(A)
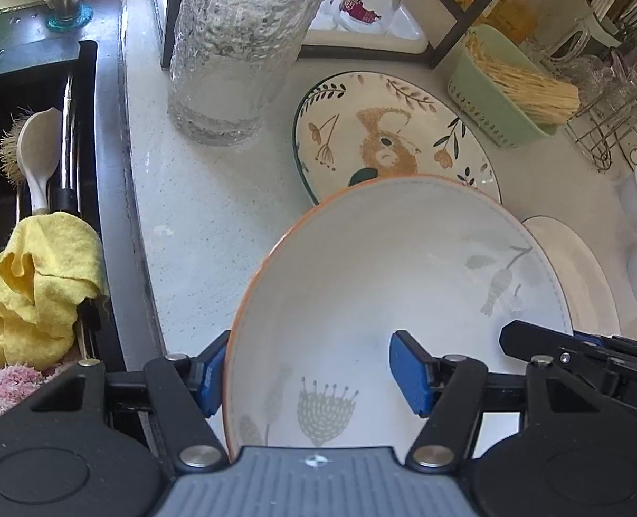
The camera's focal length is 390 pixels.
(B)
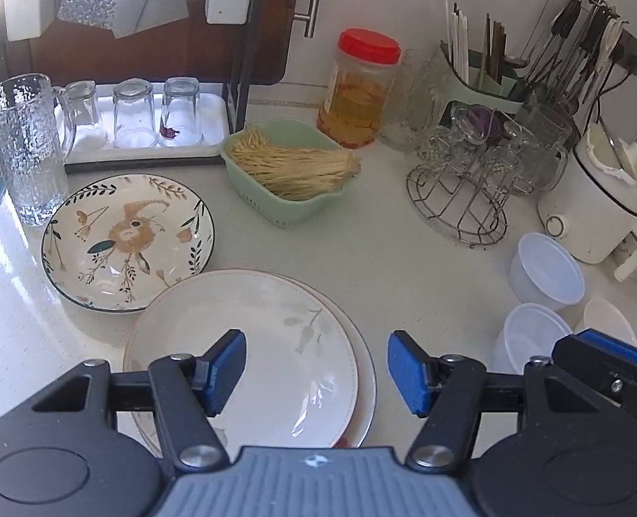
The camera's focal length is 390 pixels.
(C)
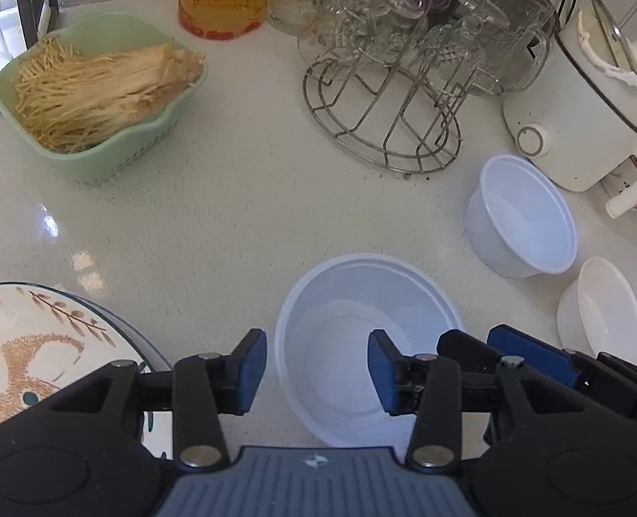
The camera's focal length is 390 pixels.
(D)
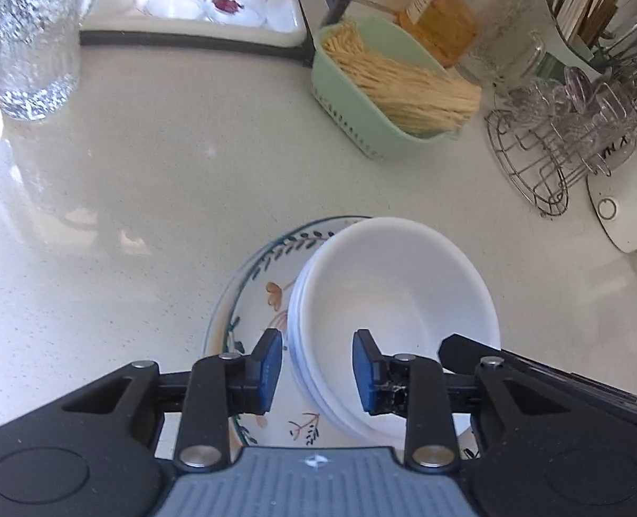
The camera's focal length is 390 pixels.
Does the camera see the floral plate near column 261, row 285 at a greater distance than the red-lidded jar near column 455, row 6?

No.

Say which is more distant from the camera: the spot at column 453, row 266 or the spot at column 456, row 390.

The spot at column 453, row 266.

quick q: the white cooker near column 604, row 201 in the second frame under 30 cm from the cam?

No.

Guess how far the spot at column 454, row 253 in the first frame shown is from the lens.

18.2 cm.

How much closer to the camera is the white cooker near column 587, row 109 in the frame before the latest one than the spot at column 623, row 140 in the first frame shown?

25.3 cm.

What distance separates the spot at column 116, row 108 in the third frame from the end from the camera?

43.4 cm.

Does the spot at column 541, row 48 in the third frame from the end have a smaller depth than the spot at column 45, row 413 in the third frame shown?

No.

